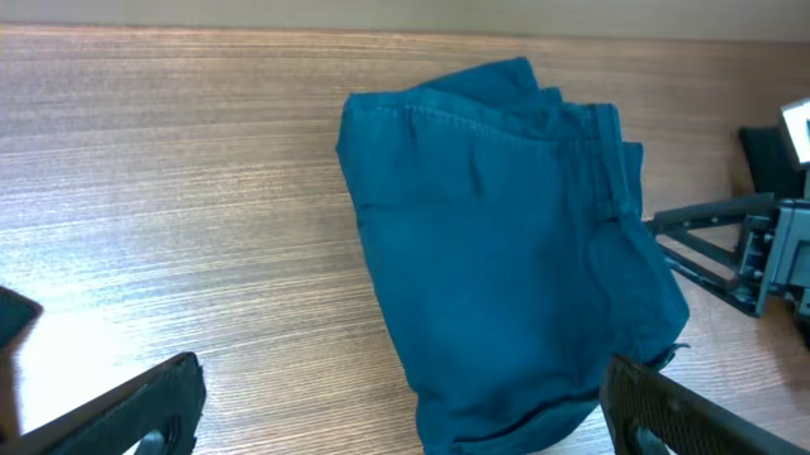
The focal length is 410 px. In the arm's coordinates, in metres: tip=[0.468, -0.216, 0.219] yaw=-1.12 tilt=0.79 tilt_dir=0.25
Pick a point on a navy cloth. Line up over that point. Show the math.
Navy cloth: at (527, 290)
Going straight down, the gripper lands at: (342, 365)
Offset right in the image: about 0.141 m
Offset up in the image: about 0.059 m
Image right, in the arm's axes = (cos(yaw), sin(yaw)) = (cos(-1.12), sin(-1.12)) = (0.436, -0.900)
Image up, in the arm's axes = (-sin(yaw), cos(yaw)) = (0.900, 0.436)
Move = offset right * image right + offset up * image up = 0.141 * (0.436, -0.900) + 0.059 * (0.900, 0.436) = (0.115, -0.101) m
New position = tip + move = (0.468, -0.216) + (0.115, -0.101) = (0.583, -0.317) m
Length of the move = sqrt(0.115^2 + (-0.101)^2) = 0.153 m
Lined up to begin with (within 0.02 m)? 0.153 >= 0.02, so no
